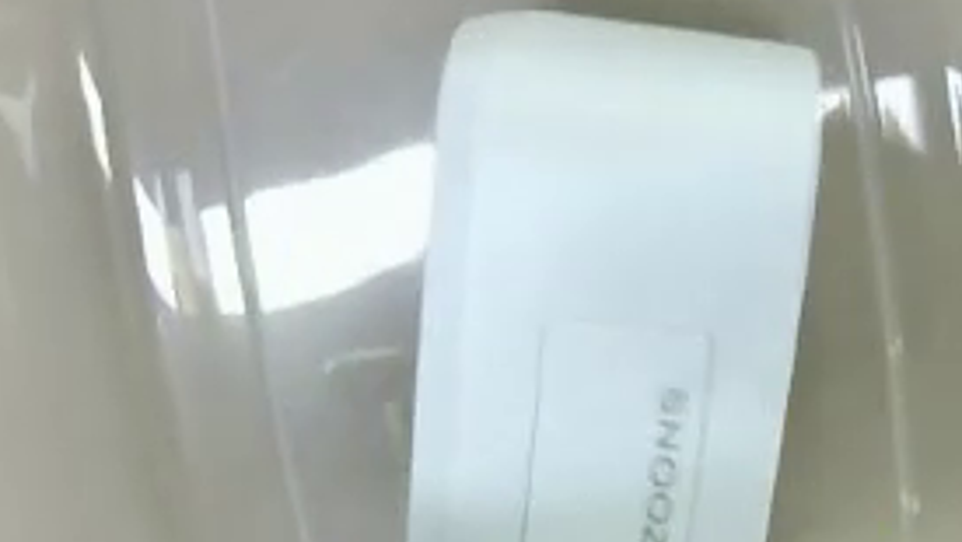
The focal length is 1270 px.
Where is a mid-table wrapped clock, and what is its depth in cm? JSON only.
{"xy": [606, 445], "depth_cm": 15.6}
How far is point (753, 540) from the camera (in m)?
0.156
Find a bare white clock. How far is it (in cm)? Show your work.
Position in the image: (610, 515)
Edge pixels: (415, 452), (774, 481)
Size in the image = √((774 − 415)² + (481 − 452)²) = 360 px
Physical size ≈ 4.6 cm
Distance = focal length × physical size / size in the image = 1270 × 4.6 / 360 = 16.2 cm
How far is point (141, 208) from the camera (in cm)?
23.7
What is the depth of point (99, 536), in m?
0.251
